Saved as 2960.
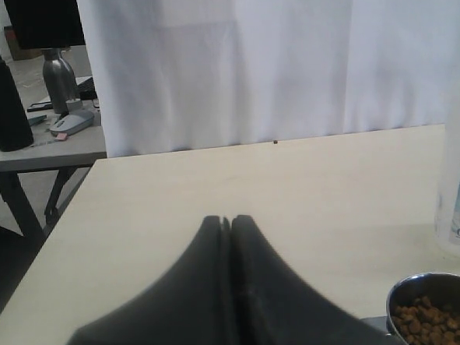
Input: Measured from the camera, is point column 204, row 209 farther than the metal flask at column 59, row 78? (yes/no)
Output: No
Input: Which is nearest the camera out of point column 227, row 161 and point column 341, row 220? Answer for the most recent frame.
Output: Point column 341, row 220 is nearer the lens.
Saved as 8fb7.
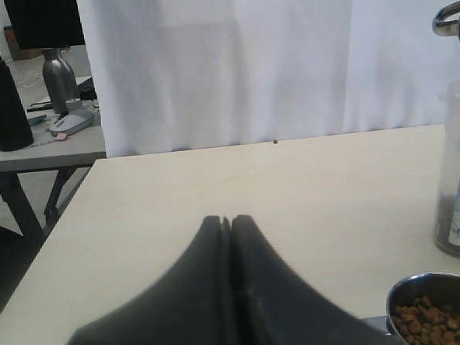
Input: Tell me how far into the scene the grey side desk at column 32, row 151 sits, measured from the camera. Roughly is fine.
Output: Estimated at 32 in.
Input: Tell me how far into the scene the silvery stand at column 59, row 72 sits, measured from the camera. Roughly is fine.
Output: It's 38 in away.
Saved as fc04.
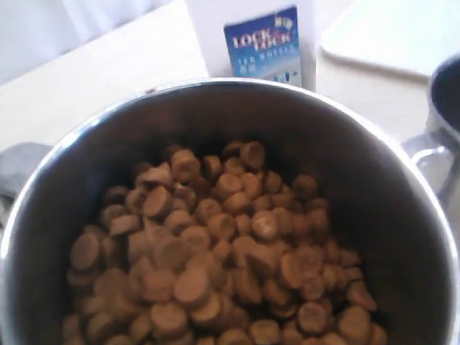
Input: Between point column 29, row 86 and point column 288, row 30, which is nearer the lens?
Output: Point column 288, row 30 is closest.
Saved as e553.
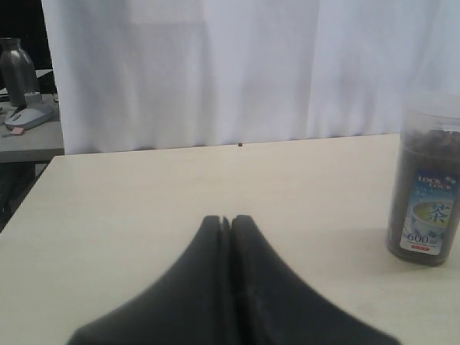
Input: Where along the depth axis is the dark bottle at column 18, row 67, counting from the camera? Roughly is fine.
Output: It's about 37 in away.
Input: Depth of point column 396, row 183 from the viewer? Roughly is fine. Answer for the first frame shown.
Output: About 21 in.
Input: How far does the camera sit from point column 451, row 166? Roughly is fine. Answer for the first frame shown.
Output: 14 in from the camera.
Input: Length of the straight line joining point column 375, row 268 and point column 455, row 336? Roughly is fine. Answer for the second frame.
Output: Best guess: 5 in.
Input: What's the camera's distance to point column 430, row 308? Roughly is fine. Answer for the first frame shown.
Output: 11 in from the camera.
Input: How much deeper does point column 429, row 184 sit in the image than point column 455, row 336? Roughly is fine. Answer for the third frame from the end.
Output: Point column 429, row 184 sits 10 in further back.
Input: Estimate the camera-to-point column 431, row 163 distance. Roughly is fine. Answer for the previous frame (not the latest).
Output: About 7 in.
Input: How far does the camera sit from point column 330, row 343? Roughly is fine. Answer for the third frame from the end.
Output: It's 2 in away.
